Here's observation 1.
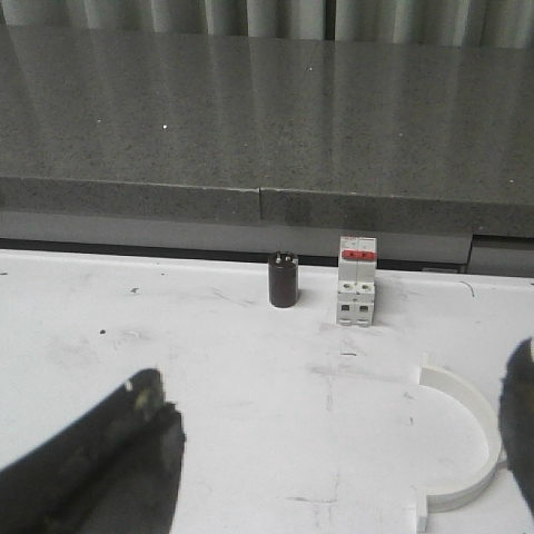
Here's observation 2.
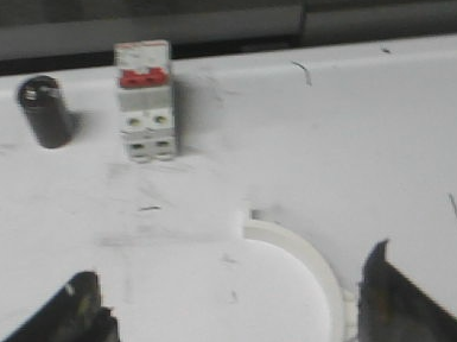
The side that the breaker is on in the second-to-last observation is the right.
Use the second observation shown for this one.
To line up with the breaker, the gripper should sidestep left.
